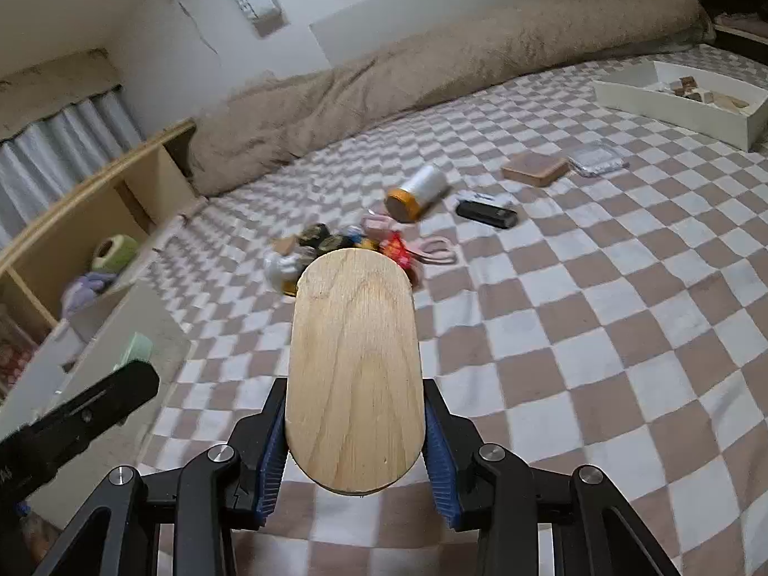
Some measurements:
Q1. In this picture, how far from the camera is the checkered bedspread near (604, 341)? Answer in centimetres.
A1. 17.6 cm

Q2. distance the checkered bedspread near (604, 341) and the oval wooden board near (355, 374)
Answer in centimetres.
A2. 17.2 cm

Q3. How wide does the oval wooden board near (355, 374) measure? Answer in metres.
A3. 0.043 m

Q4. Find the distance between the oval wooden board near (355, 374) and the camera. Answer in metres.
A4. 0.106 m

